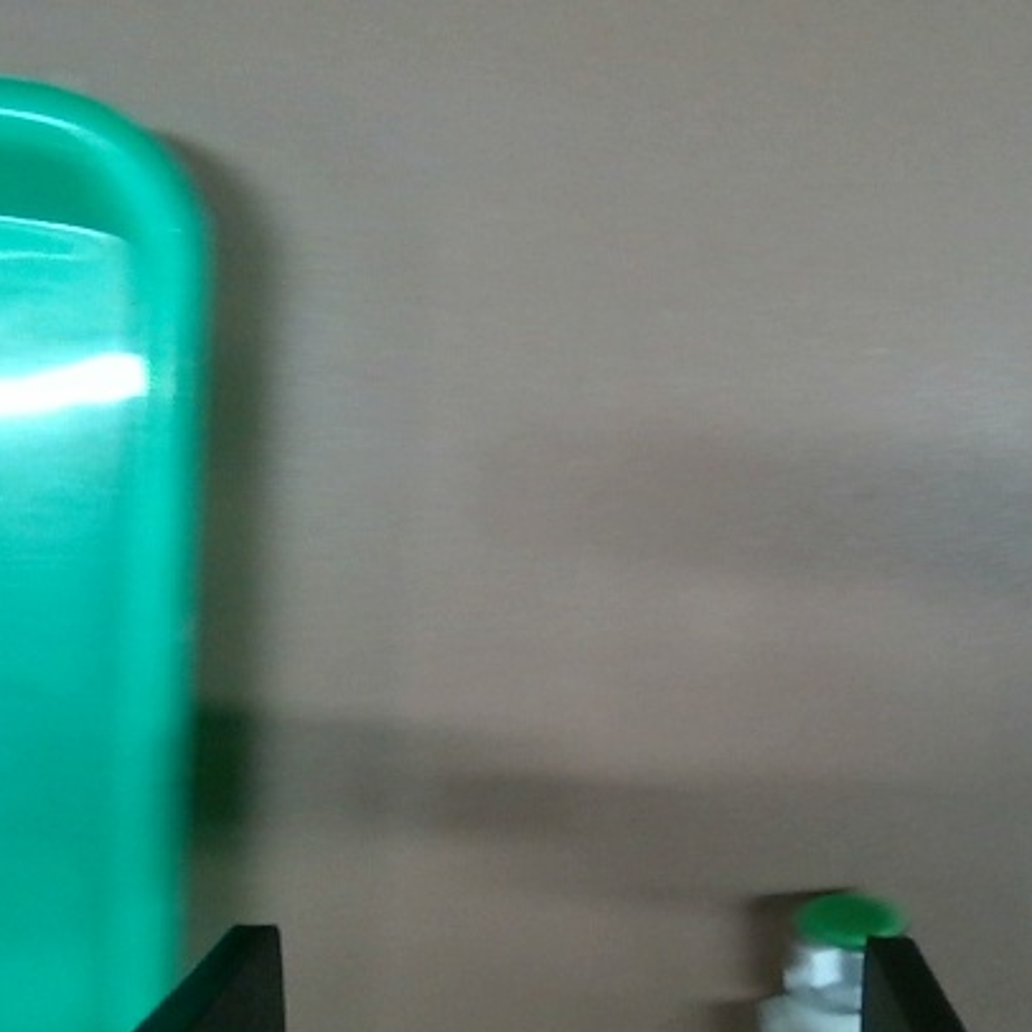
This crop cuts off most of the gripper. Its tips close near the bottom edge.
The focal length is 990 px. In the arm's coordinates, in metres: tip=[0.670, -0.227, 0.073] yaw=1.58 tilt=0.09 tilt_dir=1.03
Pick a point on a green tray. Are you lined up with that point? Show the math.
Green tray: at (8, 240)
Spot straight below the gripper: (570, 836)
Offset right in the picture ≈ -0.114 m
Offset up in the picture ≈ 0.138 m
Picture right, in the arm's axes = (cos(yaw), sin(yaw)) = (cos(1.58), sin(1.58)) = (-0.009, 1.000)
Picture up, in the arm's axes = (-sin(yaw), cos(yaw)) = (-1.000, -0.009)
Move = offset right × picture right + offset up × picture up = -0.114 × (-0.009, 1.000) + 0.138 × (-1.000, -0.009) = (-0.137, -0.115) m
Target = tip + move = (0.670, -0.227) + (-0.137, -0.115) = (0.533, -0.342) m
Length of the move = √((-0.137)² + (-0.115)²) = 0.179 m
Lined up (within 0.02 m)? 0.179 ≥ 0.02, so no
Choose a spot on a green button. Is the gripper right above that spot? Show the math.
Green button: at (840, 921)
Spot straight below the gripper: (570, 836)
Offset right in the picture ≈ 0.064 m
Offset up in the picture ≈ -0.020 m
Picture right, in the arm's axes = (cos(yaw), sin(yaw)) = (cos(1.58), sin(1.58)) = (-0.009, 1.000)
Picture up, in the arm's axes = (-sin(yaw), cos(yaw)) = (-1.000, -0.009)
Move = offset right × picture right + offset up × picture up = 0.064 × (-0.009, 1.000) + (-0.020) × (-1.000, -0.009) = (0.019, 0.064) m
Target = tip + move = (0.670, -0.227) + (0.019, 0.064) = (0.689, -0.163) m
Length of the move = √(0.019² + 0.064²) = 0.067 m
Lined up (within 0.02 m)? 0.067 ≥ 0.02, so no
